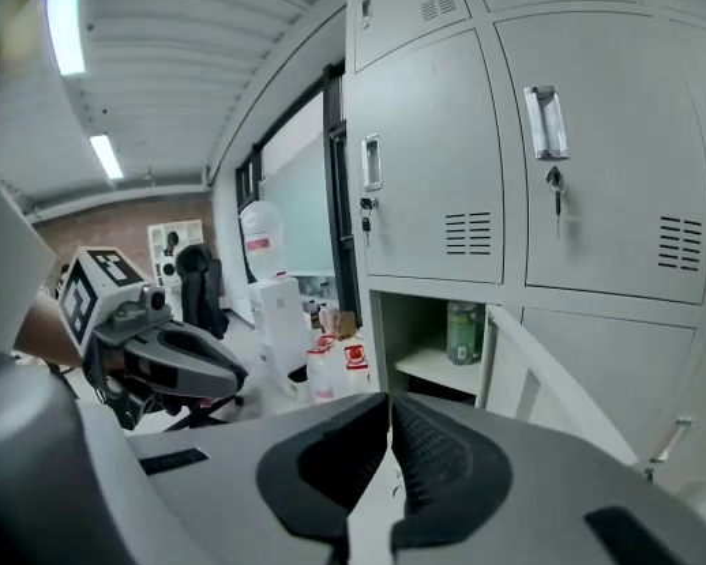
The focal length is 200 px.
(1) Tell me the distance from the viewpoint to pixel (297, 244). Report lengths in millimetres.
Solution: 2208 millimetres.
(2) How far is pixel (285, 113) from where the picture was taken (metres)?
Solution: 2.00 metres.
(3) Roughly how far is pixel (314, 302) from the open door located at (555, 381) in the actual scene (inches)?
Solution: 70 inches.
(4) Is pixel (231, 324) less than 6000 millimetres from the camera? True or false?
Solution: True.
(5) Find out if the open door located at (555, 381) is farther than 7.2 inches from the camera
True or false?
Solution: False.
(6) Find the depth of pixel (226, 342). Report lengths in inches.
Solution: 107 inches.
